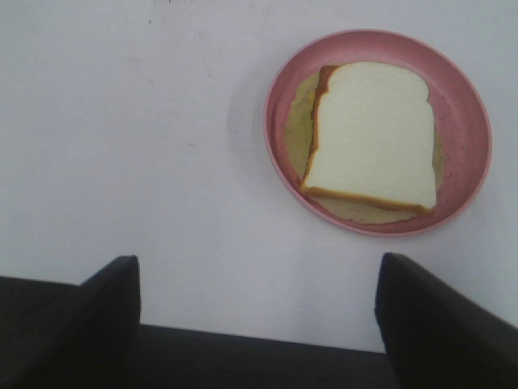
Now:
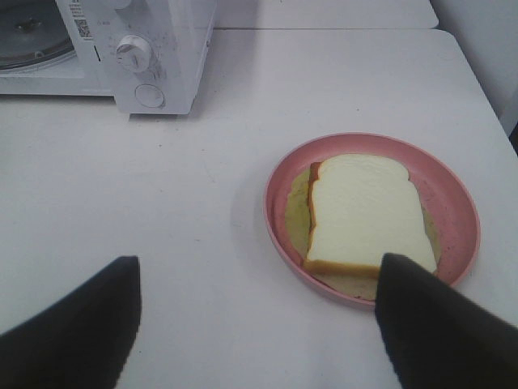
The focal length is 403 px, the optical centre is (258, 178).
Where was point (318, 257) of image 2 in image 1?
[315, 184]
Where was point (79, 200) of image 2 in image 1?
[61, 87]
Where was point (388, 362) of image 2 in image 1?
[369, 282]
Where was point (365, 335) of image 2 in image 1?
[352, 255]
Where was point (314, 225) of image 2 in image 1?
[316, 147]
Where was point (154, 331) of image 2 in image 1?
[148, 238]
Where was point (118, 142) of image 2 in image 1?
[100, 14]
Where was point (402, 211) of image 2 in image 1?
[413, 138]
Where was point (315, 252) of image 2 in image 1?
[313, 178]
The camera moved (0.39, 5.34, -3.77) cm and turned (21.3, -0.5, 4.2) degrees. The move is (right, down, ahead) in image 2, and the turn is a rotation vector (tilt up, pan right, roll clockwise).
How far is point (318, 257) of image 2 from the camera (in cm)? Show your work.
Same point in image 1: (315, 184)
Lens distortion: small
Corrected for the turn = (315, 184) rotated by (-21.3, 0.5, -4.2) degrees = (329, 337)
Disparity in y = 337 - 257 = 80 px
Pixels from centre = 337 - 178 = 159 px
Depth = (focal length * move down - pixels from centre * move ahead) / disparity = (403 * 5.34 - 159 * (-3.77)) / 80 = (2152.02 - (-599.43)) / 80 = 2751.45 / 80 = 34.4 cm
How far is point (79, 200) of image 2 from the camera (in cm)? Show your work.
Same point in image 1: (61, 87)
Lens distortion: small
Corrected for the turn = (61, 87) rotated by (-21.3, 0.5, -4.2) degrees = (66, 253)
Disparity in y = 253 - 200 = 53 px
Pixels from centre = 253 - 178 = 75 px
Depth = (focal length * move down - pixels from centre * move ahead) / disparity = (403 * 5.34 - 75 * (-3.77)) / 53 = (2152.02 - (-282.75)) / 53 = 2434.77 / 53 = 45.9 cm
